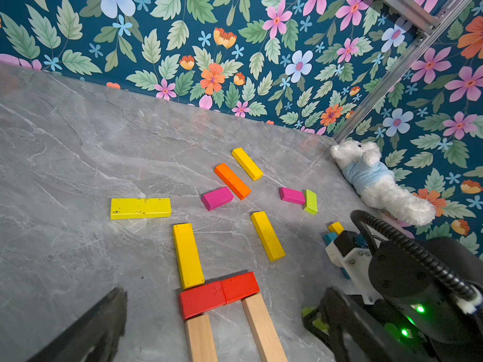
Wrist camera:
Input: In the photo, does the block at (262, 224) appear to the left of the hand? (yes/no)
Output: No.
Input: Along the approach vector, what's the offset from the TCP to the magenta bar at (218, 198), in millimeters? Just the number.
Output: 277
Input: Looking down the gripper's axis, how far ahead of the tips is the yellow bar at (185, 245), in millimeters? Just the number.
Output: 174
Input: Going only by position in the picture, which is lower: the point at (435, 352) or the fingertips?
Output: The point at (435, 352).
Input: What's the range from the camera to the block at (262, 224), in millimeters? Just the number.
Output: 394
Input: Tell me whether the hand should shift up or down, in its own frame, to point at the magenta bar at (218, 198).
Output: down
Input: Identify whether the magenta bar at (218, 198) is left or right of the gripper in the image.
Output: left
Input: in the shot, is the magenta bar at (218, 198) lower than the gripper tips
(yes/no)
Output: No.
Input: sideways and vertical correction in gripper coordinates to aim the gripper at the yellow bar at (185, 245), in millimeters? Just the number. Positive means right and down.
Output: -67, 134
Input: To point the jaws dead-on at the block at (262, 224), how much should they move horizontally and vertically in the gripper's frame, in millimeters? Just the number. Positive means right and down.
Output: 63, 159
